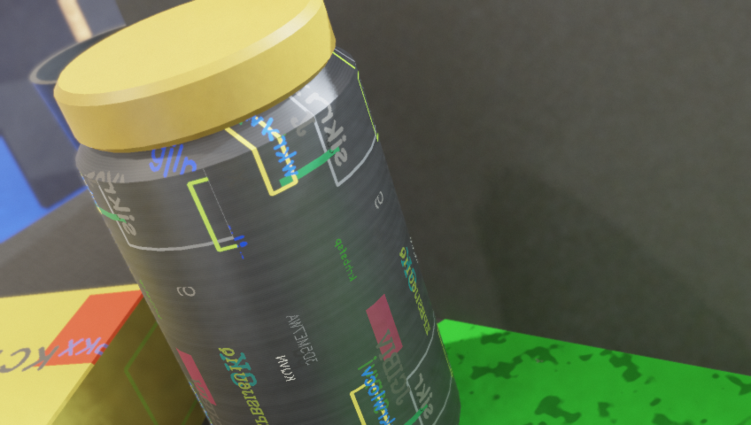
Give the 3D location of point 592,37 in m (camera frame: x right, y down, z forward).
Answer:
(0.056, -0.045, 0.217)

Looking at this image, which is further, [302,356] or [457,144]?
[457,144]

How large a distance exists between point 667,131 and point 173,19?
0.13 m

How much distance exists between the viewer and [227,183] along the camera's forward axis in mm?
187

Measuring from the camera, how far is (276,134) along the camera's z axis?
188 millimetres

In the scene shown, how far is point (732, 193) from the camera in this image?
22.0 cm

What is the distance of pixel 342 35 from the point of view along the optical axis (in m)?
0.26

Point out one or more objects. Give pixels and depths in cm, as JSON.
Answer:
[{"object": "jar", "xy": [259, 215], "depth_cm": 19.2}]

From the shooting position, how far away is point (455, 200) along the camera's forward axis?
27.7 centimetres

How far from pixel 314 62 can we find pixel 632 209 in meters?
0.10

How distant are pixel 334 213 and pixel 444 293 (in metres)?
0.12

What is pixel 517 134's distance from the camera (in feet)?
0.81

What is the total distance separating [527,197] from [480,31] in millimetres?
55

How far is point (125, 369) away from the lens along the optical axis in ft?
0.87

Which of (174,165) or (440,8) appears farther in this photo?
(440,8)

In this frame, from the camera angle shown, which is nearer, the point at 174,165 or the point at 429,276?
the point at 174,165

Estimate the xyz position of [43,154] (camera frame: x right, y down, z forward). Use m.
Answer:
(-0.894, -0.156, 2.270)

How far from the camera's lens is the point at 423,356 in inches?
9.35
